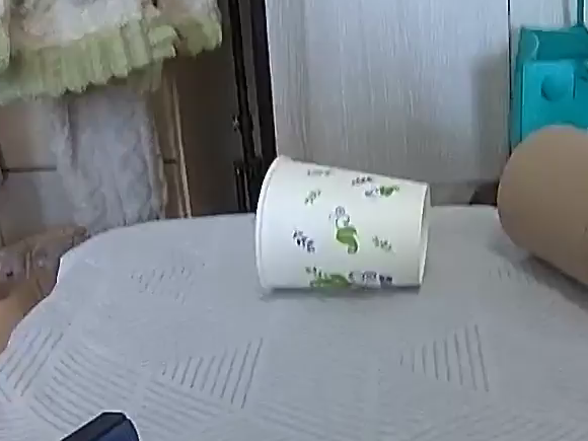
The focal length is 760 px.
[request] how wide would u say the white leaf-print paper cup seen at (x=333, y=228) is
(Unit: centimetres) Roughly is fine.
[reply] Around 8 centimetres
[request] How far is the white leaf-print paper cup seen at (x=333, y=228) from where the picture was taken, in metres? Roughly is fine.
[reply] Around 0.37 metres
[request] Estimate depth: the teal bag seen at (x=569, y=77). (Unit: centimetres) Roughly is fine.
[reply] Around 89 centimetres
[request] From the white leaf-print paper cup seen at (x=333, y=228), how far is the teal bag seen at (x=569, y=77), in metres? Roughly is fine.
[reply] Around 0.62 metres
